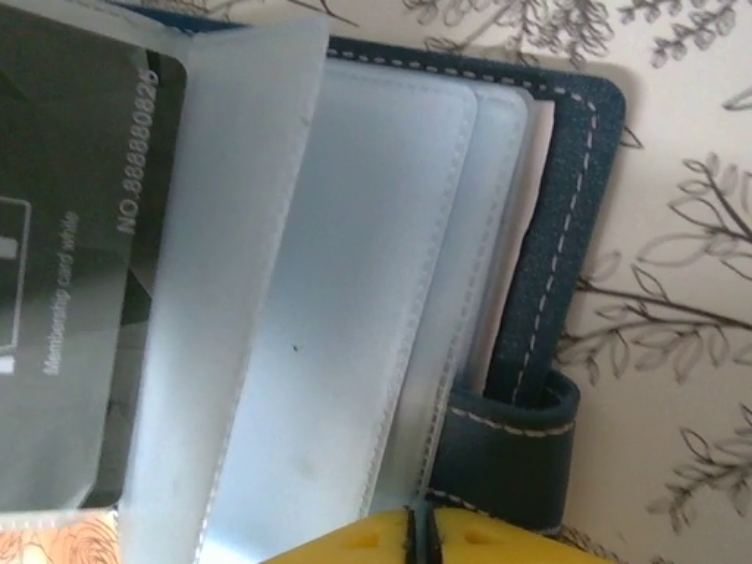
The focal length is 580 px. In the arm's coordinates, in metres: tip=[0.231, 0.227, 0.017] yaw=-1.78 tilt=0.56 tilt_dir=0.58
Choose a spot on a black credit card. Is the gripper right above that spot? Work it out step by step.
Black credit card: pixel (30, 259)
Spot straight below the gripper: (436, 521)
Offset right in the picture ≈ -0.059 m
Offset up in the picture ≈ 0.046 m
Picture right, in the arm's axes = (cos(yaw), sin(yaw)) = (cos(-1.78), sin(-1.78)) = (-0.208, -0.978)
Picture up, in the arm's axes = (-sin(yaw), cos(yaw)) = (0.978, -0.208)
Move = offset right × picture right + offset up × picture up = -0.059 × (-0.208, -0.978) + 0.046 × (0.978, -0.208) = (0.057, 0.048) m
Goal = tip + move = (0.231, 0.227) + (0.057, 0.048) = (0.288, 0.275) m
Length of the move = √(0.057² + 0.048²) = 0.075 m
Lined up (within 0.02 m)? 0.075 ≥ 0.02, so no
